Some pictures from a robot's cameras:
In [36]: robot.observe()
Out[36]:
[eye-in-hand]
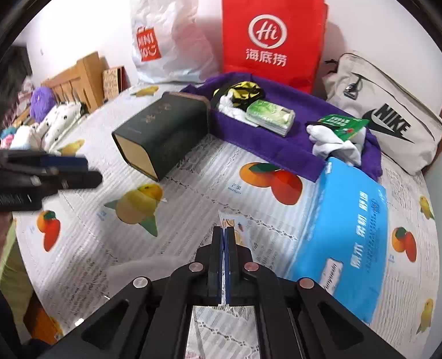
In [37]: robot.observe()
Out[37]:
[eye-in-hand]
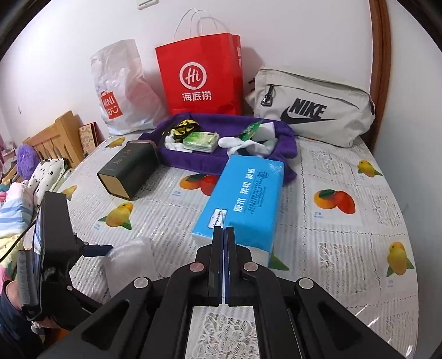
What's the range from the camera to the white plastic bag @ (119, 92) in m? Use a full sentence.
The estimated depth of the white plastic bag @ (119, 92) from the camera is 0.422 m.
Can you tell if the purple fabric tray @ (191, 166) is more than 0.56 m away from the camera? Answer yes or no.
no
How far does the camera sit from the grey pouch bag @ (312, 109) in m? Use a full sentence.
Measured from the camera, the grey pouch bag @ (312, 109) is 0.375 m away.
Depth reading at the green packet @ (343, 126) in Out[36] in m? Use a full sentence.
Along the camera's viewing axis, the green packet @ (343, 126) in Out[36] is 0.206 m out.
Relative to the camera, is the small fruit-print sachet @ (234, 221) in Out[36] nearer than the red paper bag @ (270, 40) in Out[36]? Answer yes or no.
yes
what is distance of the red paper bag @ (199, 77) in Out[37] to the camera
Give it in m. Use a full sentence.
Relative to the camera, the red paper bag @ (199, 77) in Out[37] sits at a depth of 0.436 m.
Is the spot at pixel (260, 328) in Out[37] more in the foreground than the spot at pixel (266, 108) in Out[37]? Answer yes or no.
yes
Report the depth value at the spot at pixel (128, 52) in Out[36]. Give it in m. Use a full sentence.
The distance between the lens and the spot at pixel (128, 52) in Out[36] is 0.554 m.
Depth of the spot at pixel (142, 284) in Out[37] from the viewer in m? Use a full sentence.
The camera is separated from the spot at pixel (142, 284) in Out[37] by 0.061 m.
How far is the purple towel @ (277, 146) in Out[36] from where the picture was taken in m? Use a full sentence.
The distance between the camera and the purple towel @ (277, 146) in Out[36] comes out to 0.216 m.
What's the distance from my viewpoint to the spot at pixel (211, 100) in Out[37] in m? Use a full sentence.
The range from the camera to the spot at pixel (211, 100) in Out[37] is 0.476 m.
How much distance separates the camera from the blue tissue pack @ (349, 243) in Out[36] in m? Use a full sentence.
The camera sees the blue tissue pack @ (349, 243) in Out[36] at a depth of 0.104 m.
